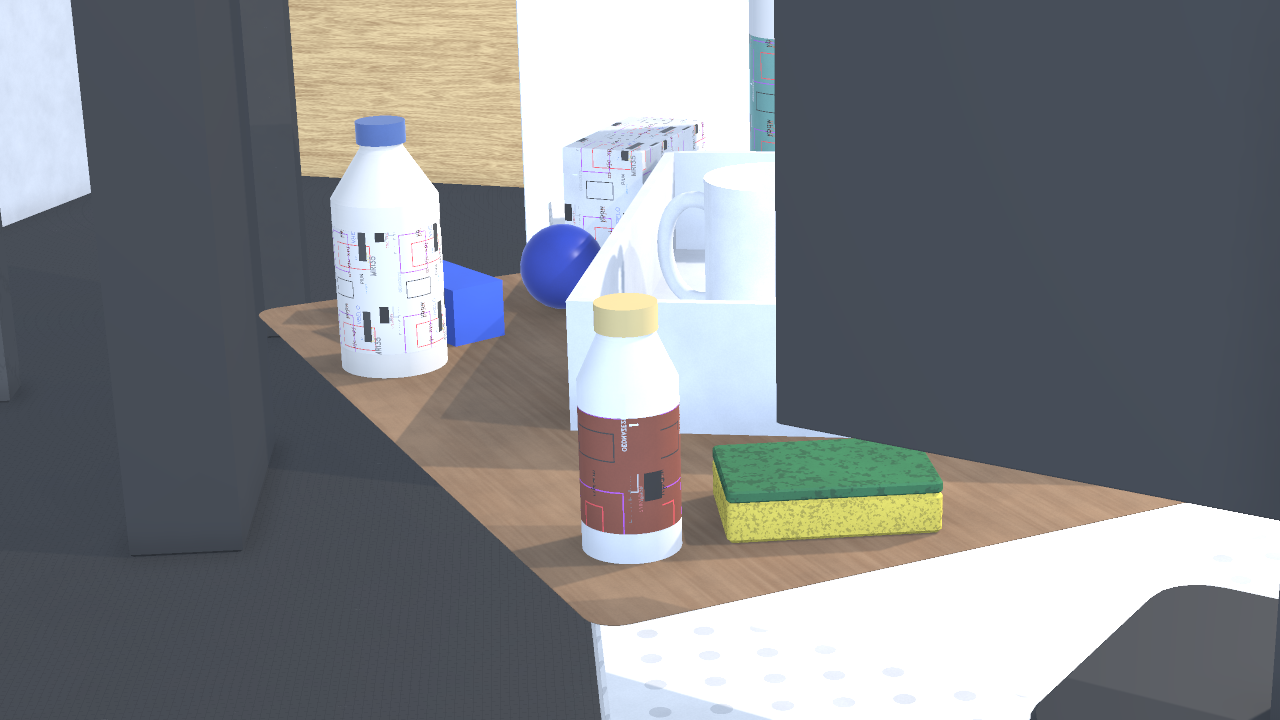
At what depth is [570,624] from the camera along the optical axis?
7.840 ft

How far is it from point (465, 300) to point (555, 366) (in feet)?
0.272

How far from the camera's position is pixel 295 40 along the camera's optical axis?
183.48 inches

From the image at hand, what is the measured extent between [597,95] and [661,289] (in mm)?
1235

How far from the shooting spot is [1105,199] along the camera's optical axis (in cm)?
79.9

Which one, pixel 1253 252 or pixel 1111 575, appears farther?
pixel 1111 575

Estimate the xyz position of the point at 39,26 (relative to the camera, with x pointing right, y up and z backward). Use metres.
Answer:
(-1.277, 0.709, -4.416)

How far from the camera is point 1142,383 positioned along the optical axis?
811 mm

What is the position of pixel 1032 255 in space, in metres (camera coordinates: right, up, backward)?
(0.156, 0.041, -0.823)

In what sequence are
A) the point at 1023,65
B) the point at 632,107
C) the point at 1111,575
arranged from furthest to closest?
the point at 632,107 > the point at 1111,575 > the point at 1023,65

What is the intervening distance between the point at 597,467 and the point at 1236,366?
0.308 metres

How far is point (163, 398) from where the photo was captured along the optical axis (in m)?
2.553

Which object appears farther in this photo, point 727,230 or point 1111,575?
point 727,230

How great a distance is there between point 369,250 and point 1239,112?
607 millimetres

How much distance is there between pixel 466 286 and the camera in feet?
4.309

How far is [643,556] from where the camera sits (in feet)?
3.196

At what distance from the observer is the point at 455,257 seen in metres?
4.010

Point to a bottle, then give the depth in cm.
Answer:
(629,436), 95.5 cm
